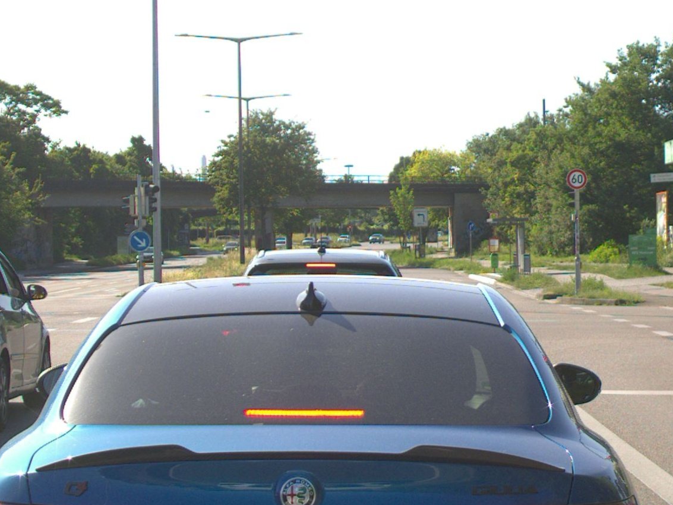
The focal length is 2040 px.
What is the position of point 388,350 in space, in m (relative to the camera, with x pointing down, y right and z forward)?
(0.25, 0.13, 5.22)

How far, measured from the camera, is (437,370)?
4977 mm

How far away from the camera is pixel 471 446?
4872 mm

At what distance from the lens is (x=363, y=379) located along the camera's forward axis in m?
4.95

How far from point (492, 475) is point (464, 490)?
70 millimetres

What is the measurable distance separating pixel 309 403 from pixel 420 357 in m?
0.59

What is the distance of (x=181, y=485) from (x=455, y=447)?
27.8 inches

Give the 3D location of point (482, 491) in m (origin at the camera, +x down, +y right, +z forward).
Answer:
(0.54, 0.33, 4.63)

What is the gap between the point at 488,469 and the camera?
473 centimetres

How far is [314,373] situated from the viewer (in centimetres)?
477

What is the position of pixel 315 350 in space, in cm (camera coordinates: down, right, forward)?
(24, -5, 508)

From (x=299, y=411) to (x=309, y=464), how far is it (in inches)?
5.6

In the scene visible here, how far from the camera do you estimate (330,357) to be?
5.10 metres

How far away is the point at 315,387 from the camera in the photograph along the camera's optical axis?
5088mm

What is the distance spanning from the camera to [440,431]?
15.9ft

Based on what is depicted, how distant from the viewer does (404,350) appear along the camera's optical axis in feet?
17.0
